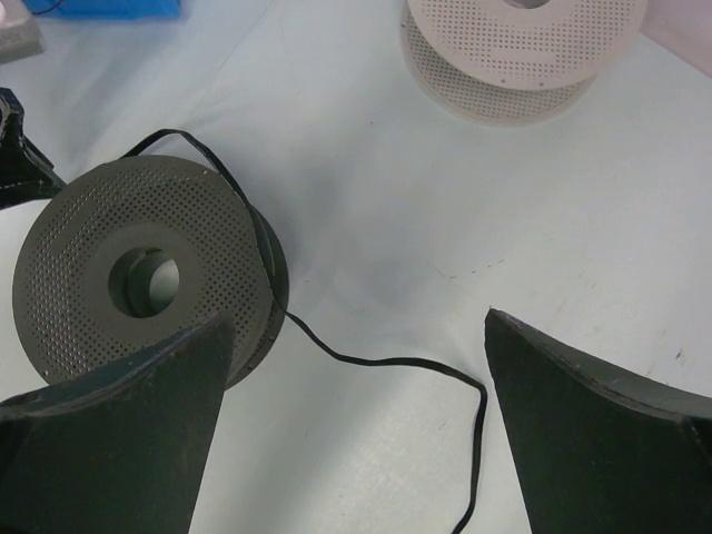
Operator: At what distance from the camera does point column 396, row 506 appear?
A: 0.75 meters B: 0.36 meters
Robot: B
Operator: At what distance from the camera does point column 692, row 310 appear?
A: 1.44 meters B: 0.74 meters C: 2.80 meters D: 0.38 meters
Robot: D
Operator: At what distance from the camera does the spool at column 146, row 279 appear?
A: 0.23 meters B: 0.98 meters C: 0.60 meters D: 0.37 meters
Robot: D
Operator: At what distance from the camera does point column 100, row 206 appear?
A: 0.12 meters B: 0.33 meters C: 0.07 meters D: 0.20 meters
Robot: B
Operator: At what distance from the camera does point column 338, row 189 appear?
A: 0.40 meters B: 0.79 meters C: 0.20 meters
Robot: A
